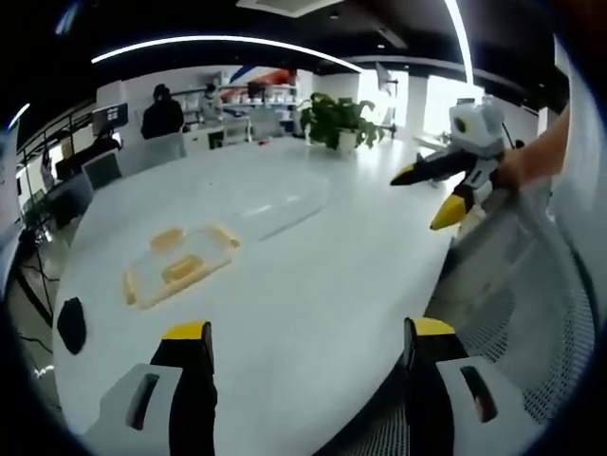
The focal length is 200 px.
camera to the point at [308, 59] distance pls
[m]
It's roughly 4.37m from the lens.
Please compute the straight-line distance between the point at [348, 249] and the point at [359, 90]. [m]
Roughly 6.29m.
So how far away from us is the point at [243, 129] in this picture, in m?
Its depth is about 2.80m.
